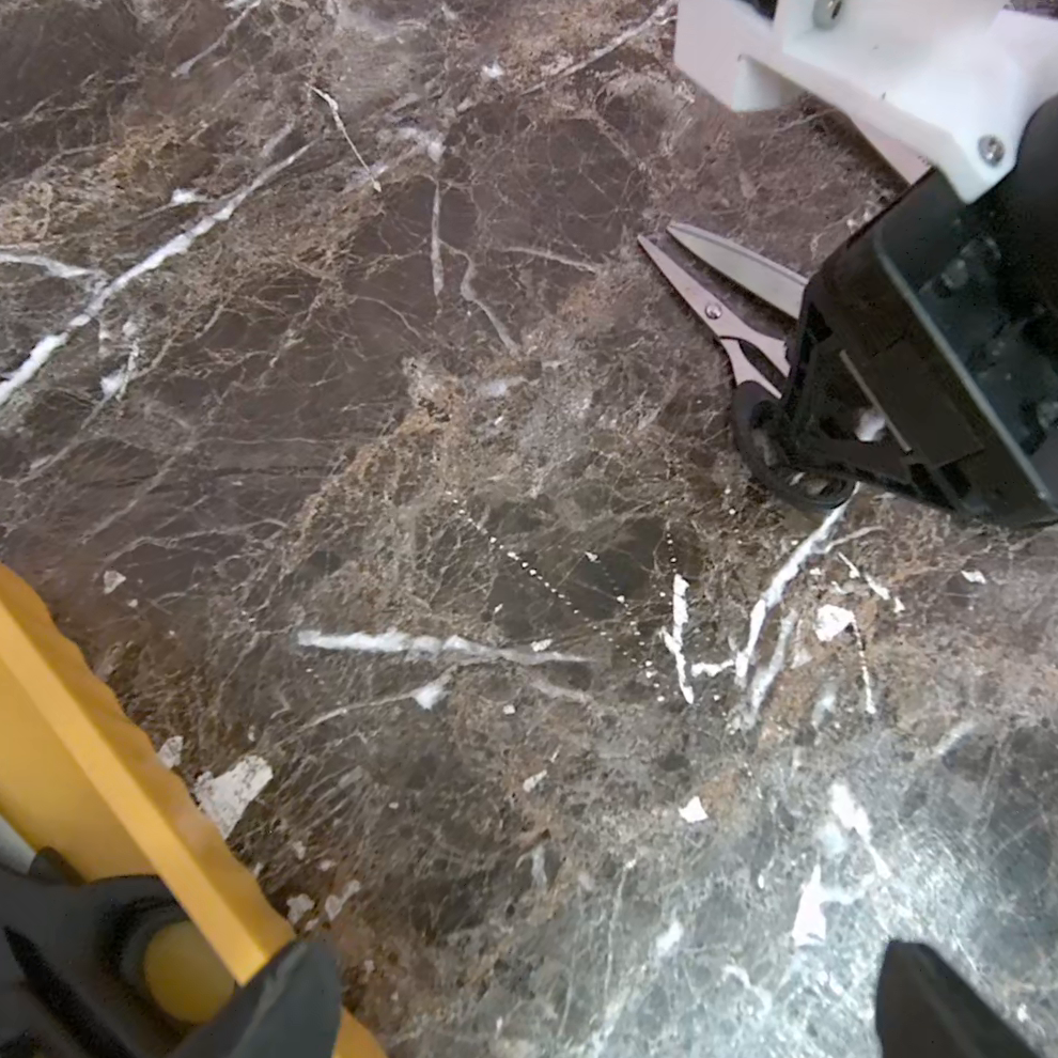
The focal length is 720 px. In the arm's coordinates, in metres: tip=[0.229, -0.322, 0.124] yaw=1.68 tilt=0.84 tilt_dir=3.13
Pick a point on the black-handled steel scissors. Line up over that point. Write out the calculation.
Black-handled steel scissors: pixel (47, 942)
Going straight down, the gripper lands at: (555, 918)
Error right in the picture ~ -0.119 m
Error up in the picture ~ -0.003 m
Picture right, in the arm's axes = (cos(yaw), sin(yaw)) = (cos(1.68), sin(1.68)) = (-0.109, 0.994)
Picture up, in the arm's axes = (-sin(yaw), cos(yaw)) = (-0.994, -0.109)
Move = error right * picture right + error up * picture up = -0.119 * (-0.109, 0.994) + (-0.003) * (-0.994, -0.109) = (0.016, -0.118) m
New position = tip + move = (0.229, -0.322) + (0.016, -0.118) = (0.245, -0.440) m
Length of the move = sqrt(0.016**2 + (-0.118)**2) = 0.119 m
Already lined up (within 0.02 m)? 0.119 >= 0.02, so no
